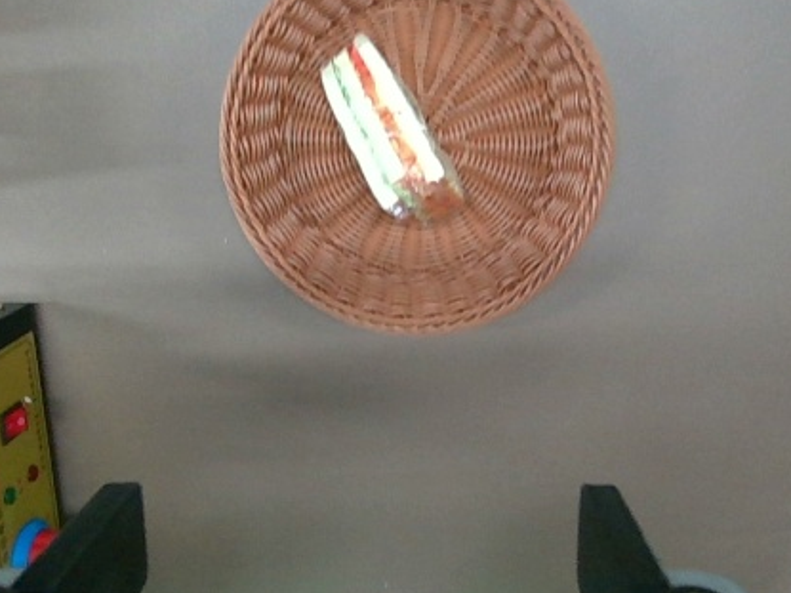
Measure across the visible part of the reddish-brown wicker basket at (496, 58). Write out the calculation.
True size ~ 29.0 cm
Opposite edges: (222, 134), (612, 134)
Apparent size = 612 - 222 = 390 px
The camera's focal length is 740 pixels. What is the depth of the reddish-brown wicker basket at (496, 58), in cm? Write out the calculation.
Depth = focal length * true size / apparent size = 740 * 29.0 / 390 = 55.0 cm
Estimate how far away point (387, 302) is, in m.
0.60
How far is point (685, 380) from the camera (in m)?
0.65
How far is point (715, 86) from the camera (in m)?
0.59
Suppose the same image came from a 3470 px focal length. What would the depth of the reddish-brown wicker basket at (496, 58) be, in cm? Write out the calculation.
Depth = focal length * true size / apparent size = 3470 * 29.0 / 390 = 258.0 cm
